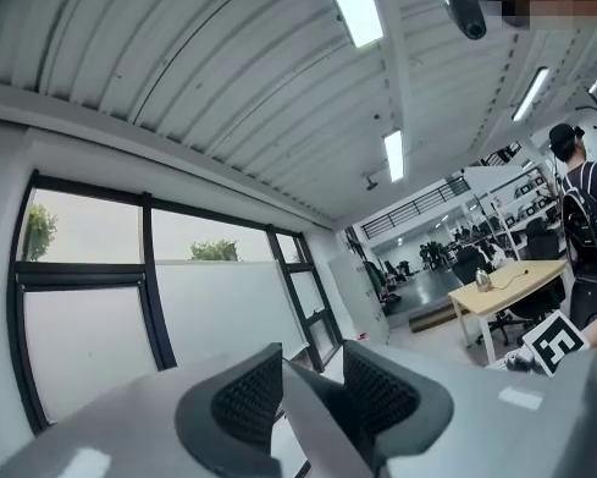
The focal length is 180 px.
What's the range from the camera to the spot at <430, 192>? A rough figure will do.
153 in
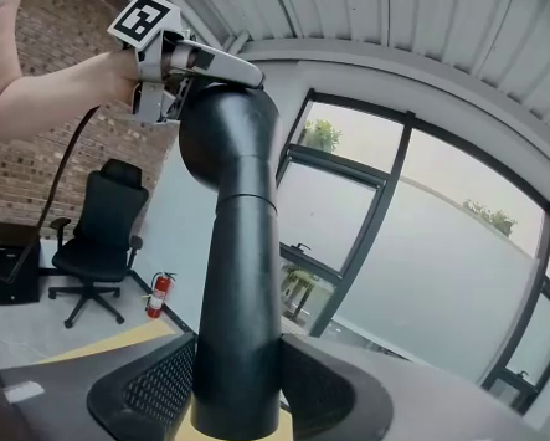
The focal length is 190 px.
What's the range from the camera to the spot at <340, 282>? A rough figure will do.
52 in
